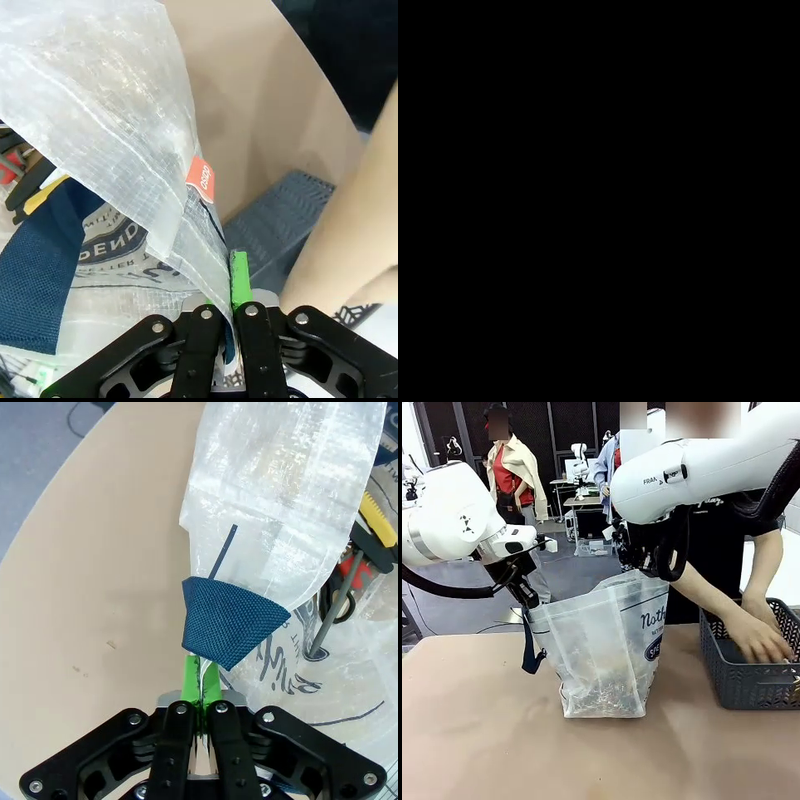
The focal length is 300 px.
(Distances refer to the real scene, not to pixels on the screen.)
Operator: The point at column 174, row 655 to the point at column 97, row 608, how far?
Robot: Around 10.8 centimetres
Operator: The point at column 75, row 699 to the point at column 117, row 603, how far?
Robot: Around 14.1 centimetres
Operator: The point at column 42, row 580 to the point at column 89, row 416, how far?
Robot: Around 125.1 centimetres
